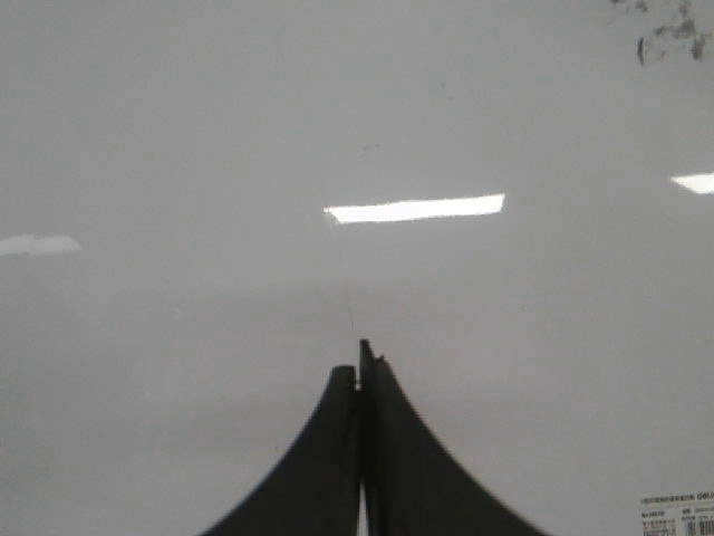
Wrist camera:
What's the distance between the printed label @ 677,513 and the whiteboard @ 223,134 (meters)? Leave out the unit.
0.344
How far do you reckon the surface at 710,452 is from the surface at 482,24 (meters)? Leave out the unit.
0.278
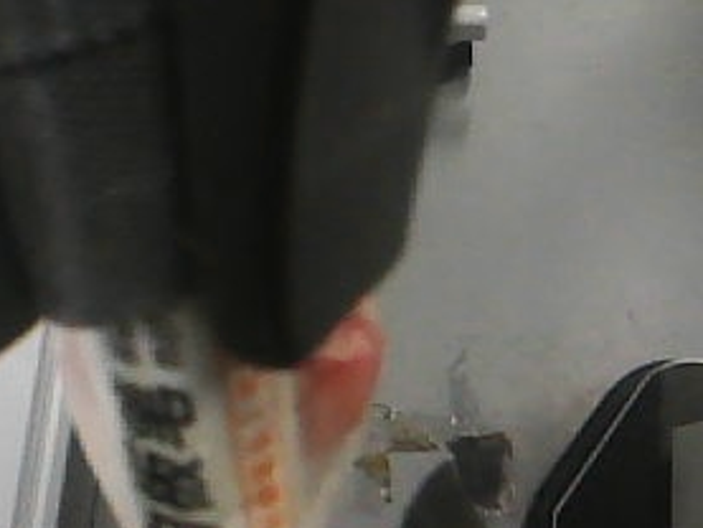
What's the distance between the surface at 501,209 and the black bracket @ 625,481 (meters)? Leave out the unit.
0.300
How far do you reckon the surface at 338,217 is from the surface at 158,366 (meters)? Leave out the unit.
0.016
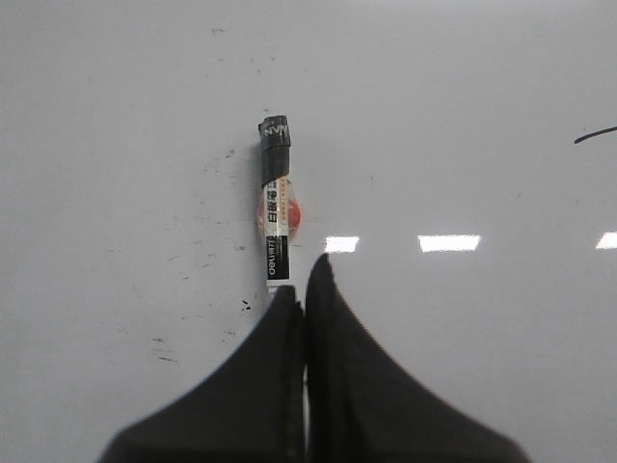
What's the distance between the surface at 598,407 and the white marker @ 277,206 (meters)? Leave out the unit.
0.254
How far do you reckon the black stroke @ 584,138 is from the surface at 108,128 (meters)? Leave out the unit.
0.344
